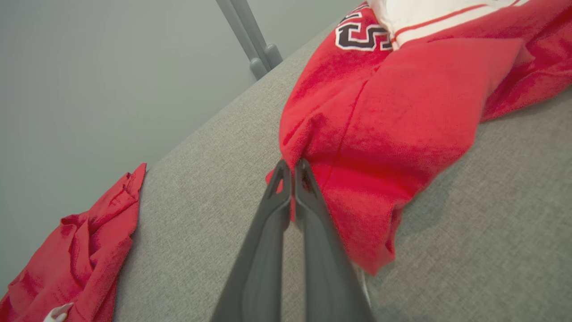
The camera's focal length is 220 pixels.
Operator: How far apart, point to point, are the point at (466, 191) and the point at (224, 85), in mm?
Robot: 525 millimeters.
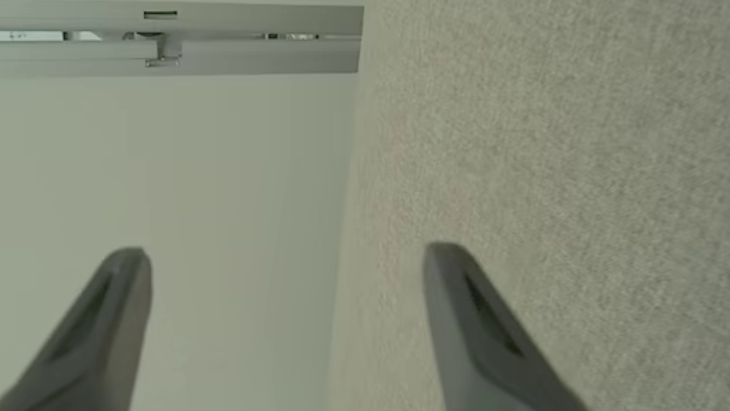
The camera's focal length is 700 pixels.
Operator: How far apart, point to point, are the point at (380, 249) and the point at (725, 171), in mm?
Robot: 217 millimeters.
